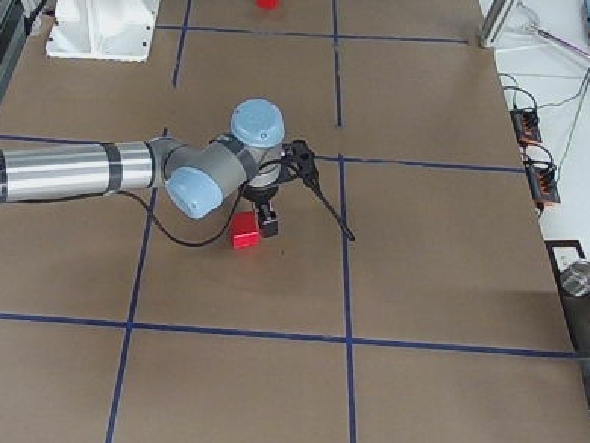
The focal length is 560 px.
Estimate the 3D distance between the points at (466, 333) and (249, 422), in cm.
42.2
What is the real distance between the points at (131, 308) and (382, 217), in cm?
53.4
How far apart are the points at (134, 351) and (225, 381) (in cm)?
17.1
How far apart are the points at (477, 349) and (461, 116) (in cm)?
55.2
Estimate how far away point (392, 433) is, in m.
0.919
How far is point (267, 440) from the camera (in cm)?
91.3
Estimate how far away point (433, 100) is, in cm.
134.1
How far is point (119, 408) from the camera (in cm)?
94.0
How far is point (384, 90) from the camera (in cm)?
135.7
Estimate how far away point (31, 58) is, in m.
1.411
